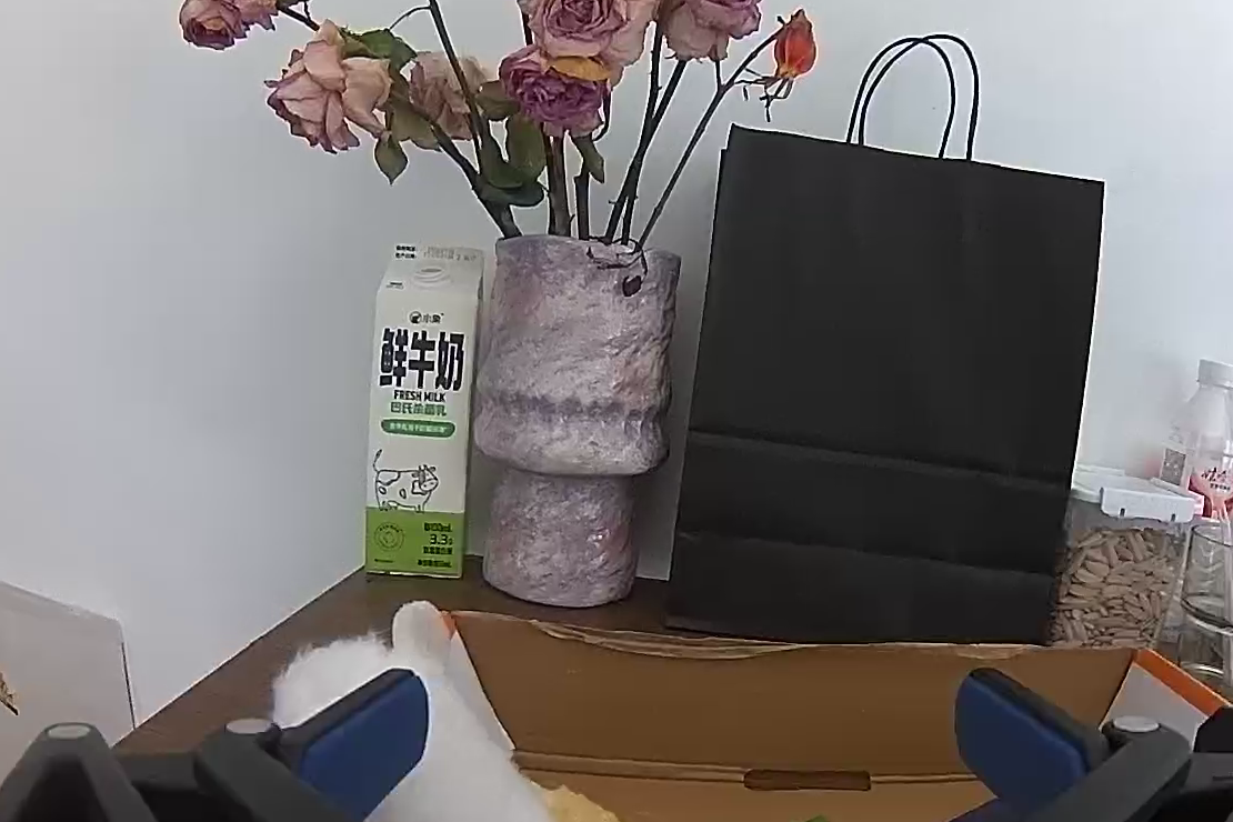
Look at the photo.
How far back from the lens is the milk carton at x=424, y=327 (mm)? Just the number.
541
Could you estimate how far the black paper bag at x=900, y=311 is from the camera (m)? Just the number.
0.509
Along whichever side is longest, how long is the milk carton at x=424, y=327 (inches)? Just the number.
9.2
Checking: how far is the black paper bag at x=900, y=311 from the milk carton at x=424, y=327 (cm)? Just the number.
31.6
